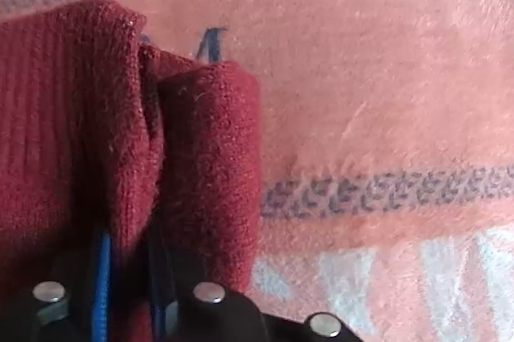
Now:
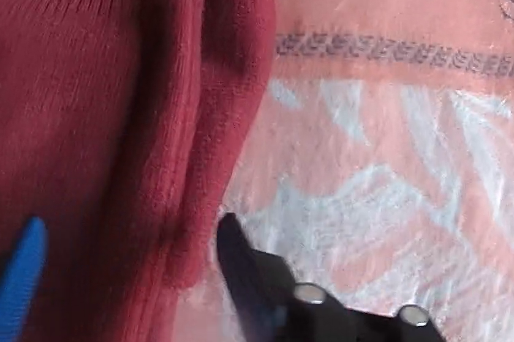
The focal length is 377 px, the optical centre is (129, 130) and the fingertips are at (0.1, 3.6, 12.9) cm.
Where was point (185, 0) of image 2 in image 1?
[131, 190]
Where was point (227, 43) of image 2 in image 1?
[188, 239]
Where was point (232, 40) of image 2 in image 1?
[195, 234]
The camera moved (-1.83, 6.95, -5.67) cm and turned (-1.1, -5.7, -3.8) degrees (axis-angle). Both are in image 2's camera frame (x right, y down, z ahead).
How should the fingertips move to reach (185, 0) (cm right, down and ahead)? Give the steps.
Match in image 1: (131, 190)
Lens distortion: small
Corrected for the turn = (131, 190) rotated by (1.1, 5.7, 3.8) degrees = (165, 184)
Parallax in y = 184 - 0 = 184 px
Pixels from centre = 184 - 130 = 54 px
Depth = (focal length · move down - pixels from centre · move ahead) / parallax = (377 · 6.95 - 54 · (-5.67)) / 184 = (2620.15 - (-306.18)) / 184 = 2926.33 / 184 = 15.9 cm
Right of the camera ≈ 2.5 cm
Down from the camera ≈ -5.8 cm
Offset = (right, down, depth) - fingertips = (2.5, -5.8, 15.9) - (0.1, 3.6, 12.9) = (2.4, -9.4, 3.0) cm
Between the fingers? no
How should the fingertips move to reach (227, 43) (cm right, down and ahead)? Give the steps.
Match in image 1: (188, 239)
Lens distortion: small
Corrected for the turn = (188, 239) rotated by (1.1, 5.7, 3.8) degrees = (219, 238)
Parallax in y = 238 - 43 = 195 px
Pixels from centre = 238 - 130 = 108 px
Depth = (focal length · move down - pixels from centre · move ahead) / parallax = (377 · 6.95 - 108 · (-5.67)) / 195 = (2620.15 - (-612.36)) / 195 = 3232.51 / 195 = 16.6 cm
Right of the camera ≈ 4.5 cm
Down from the camera ≈ -4.0 cm
Offset = (right, down, depth) - fingertips = (4.5, -4.0, 16.6) - (0.1, 3.6, 12.9) = (4.4, -7.6, 3.7) cm
Between the fingers? no
